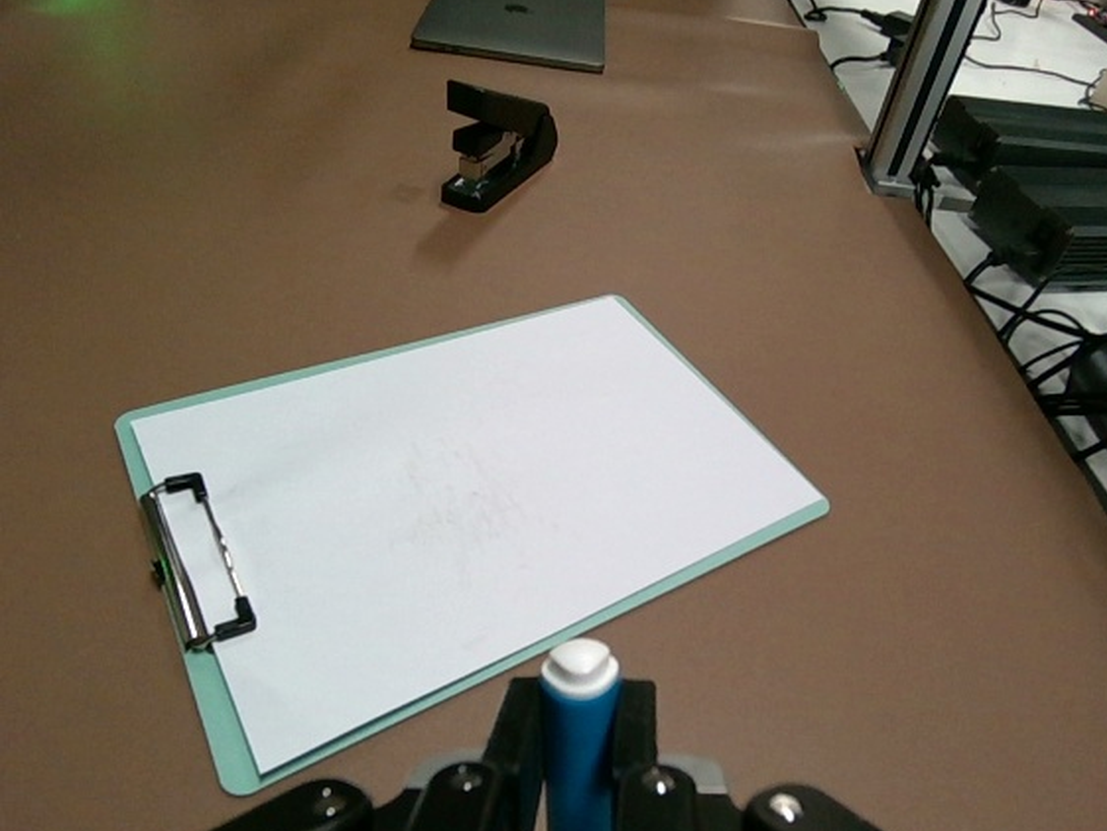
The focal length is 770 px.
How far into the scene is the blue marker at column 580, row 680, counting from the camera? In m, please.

Approximately 0.143 metres

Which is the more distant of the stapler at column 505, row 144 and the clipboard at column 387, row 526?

The stapler

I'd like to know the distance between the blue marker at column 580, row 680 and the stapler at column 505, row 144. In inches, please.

Approximately 22.0 inches

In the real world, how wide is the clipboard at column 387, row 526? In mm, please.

Approximately 309 millimetres

